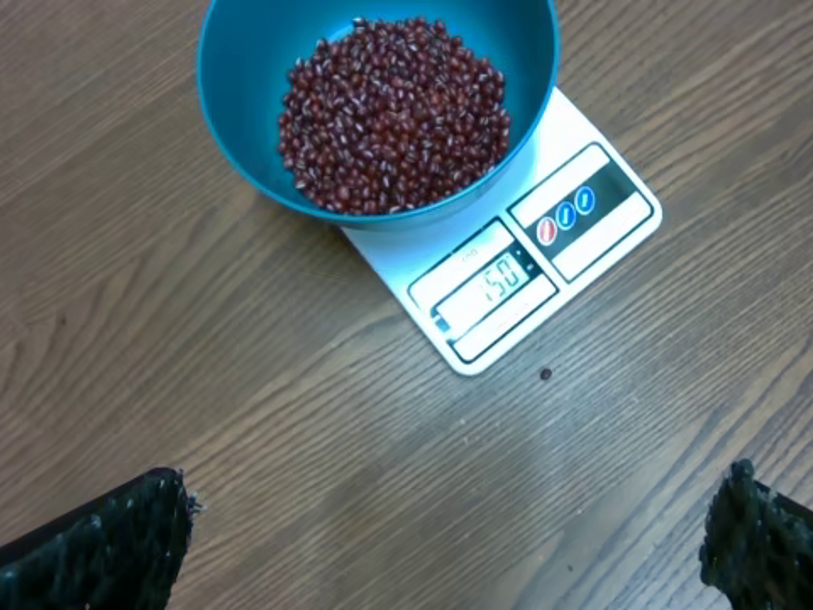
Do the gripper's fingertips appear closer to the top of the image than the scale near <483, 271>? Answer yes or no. No
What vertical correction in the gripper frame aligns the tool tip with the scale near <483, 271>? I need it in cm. Down by 4.7 centimetres
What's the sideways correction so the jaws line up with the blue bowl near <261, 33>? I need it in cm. Left by 10.4 centimetres
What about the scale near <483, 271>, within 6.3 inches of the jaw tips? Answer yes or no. No
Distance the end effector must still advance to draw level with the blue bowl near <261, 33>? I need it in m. Approx. 0.252 metres
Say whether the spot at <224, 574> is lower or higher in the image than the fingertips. Lower
